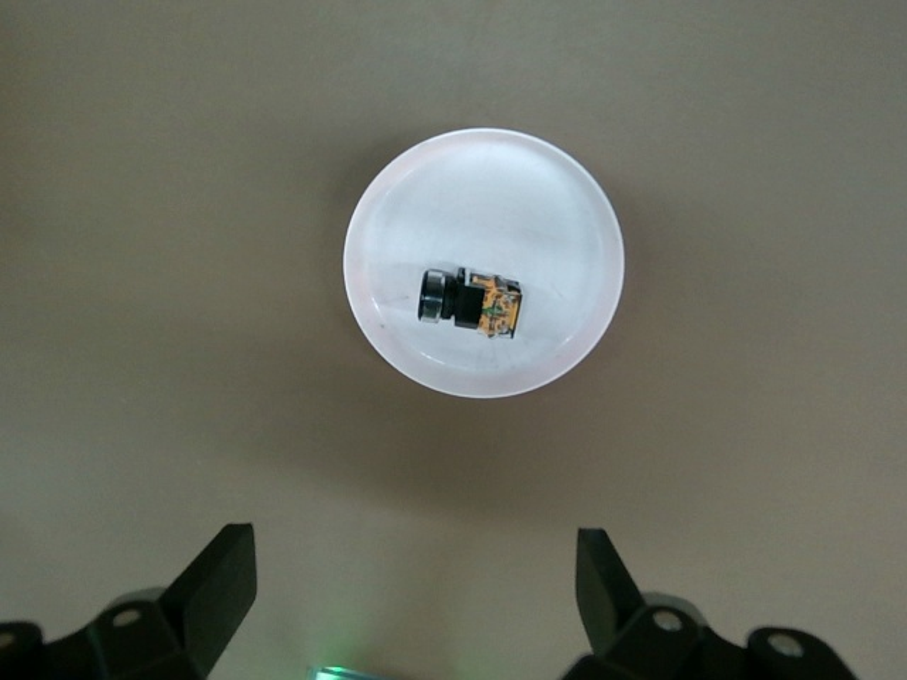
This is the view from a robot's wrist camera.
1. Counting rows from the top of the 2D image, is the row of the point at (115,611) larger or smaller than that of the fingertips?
larger
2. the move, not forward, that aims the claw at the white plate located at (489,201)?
right 34 millimeters / up 128 millimeters
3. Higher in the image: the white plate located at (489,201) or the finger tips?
the white plate located at (489,201)
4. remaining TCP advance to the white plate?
211 millimeters
